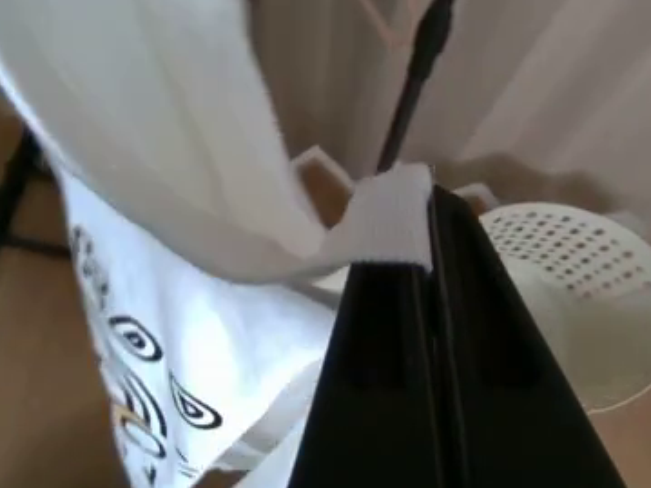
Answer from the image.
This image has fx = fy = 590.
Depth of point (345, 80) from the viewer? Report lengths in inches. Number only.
46
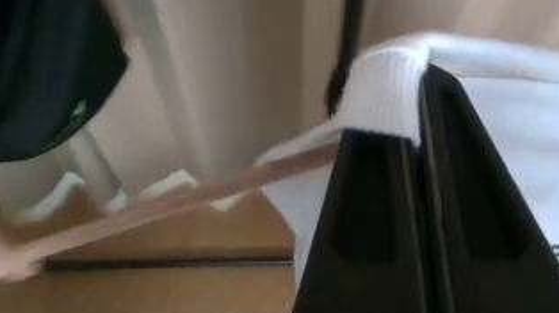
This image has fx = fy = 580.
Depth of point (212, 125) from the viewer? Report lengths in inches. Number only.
46
